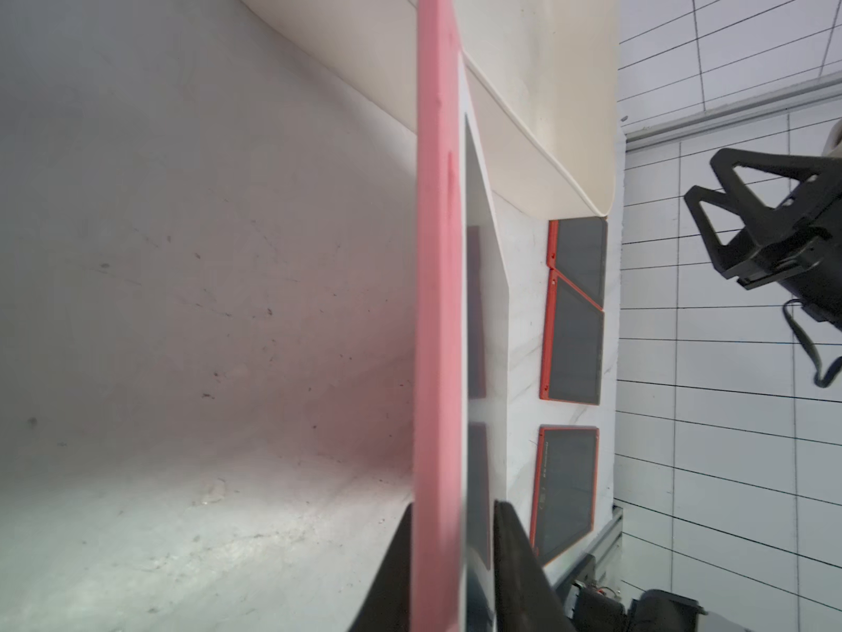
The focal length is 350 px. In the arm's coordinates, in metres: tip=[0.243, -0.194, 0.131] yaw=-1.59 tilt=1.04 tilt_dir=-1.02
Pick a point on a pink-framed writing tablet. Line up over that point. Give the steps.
Pink-framed writing tablet: at (439, 273)
Where the gripper would land: (247, 439)
Error right in the picture ≈ -0.030 m (measured in the arm's xy plane; from this camera angle, the point appears right of the landing spot)
Error up in the picture ≈ 0.057 m
Picture right, in the arm's axes = (cos(yaw), sin(yaw)) = (cos(-1.59), sin(-1.59)) = (-0.019, -1.000)
Picture up, in the arm's axes = (-sin(yaw), cos(yaw)) = (1.000, -0.019)
Move = error right · picture right + error up · picture up = -0.030 · (-0.019, -1.000) + 0.057 · (1.000, -0.019) = (0.058, 0.029) m
New position = tip + move = (0.243, -0.194) + (0.058, 0.029) = (0.301, -0.165) m
Distance to move = √(0.058² + 0.029²) = 0.065 m
Lined up already (within 0.02 m)? 0.065 ≥ 0.02, so no
